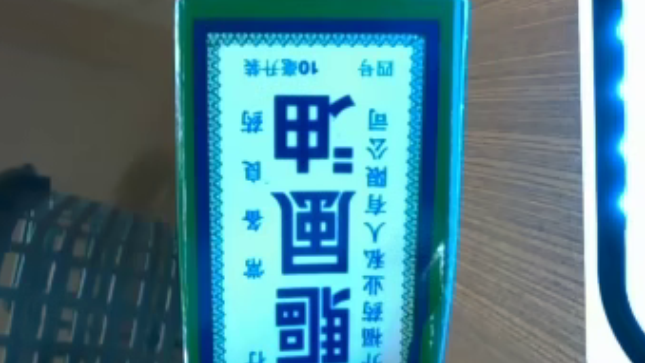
the spot at (562, 236) depth (from camera) (centimeters): 23
measured depth of the spot at (193, 306) (centimeters): 7
the spot at (29, 232)/the spot at (615, 35) farther from lens: spot at (29, 232)
